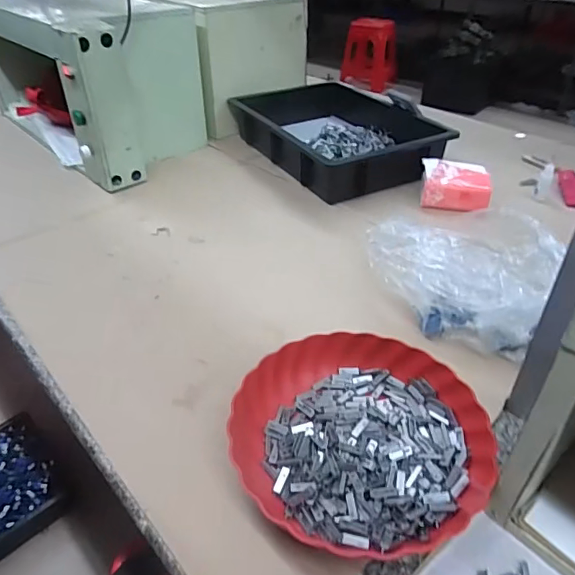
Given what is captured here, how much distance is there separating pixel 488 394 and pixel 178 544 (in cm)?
36.3

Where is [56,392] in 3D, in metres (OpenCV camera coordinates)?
(-0.266, 0.121, 0.549)

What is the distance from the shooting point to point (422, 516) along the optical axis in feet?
1.36

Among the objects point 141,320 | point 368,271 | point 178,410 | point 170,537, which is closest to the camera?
point 170,537

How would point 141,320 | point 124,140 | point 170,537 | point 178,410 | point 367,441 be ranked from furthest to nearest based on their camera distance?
point 124,140, point 141,320, point 178,410, point 367,441, point 170,537

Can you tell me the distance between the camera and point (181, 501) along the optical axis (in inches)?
18.21

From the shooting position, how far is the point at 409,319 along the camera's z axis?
0.64 metres

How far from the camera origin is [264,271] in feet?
2.42

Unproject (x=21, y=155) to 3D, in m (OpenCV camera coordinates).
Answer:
(-0.592, -0.294, 1.063)

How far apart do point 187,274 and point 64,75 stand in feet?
1.49

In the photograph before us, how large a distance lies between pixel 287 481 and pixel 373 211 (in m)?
0.56

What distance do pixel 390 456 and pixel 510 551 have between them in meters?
0.12

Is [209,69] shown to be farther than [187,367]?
Yes

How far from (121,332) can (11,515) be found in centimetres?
74.4

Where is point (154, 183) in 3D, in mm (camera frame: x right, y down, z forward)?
(-273, -214, 978)

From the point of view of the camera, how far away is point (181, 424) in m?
0.53

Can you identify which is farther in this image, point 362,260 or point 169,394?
point 362,260

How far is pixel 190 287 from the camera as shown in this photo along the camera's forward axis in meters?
0.70

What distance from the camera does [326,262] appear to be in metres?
0.75

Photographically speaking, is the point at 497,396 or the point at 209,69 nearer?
the point at 497,396

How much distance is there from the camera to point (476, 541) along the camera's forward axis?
0.42 meters

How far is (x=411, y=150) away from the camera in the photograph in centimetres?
90.4

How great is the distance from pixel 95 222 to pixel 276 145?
0.39 meters
